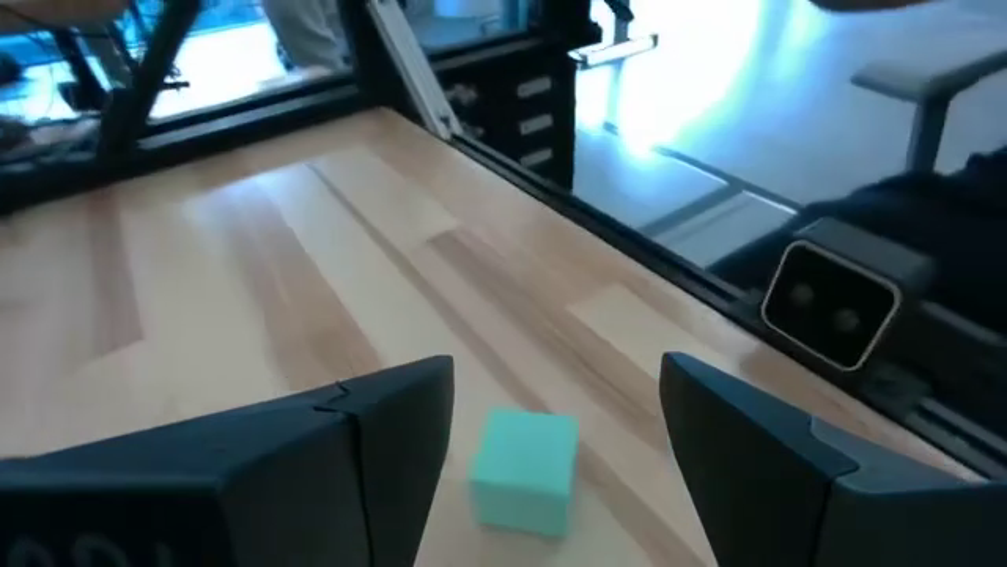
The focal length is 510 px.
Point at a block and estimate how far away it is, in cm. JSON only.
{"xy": [523, 463], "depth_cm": 14.8}
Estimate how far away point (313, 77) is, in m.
0.50
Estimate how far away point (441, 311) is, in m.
0.25
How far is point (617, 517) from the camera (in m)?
0.17
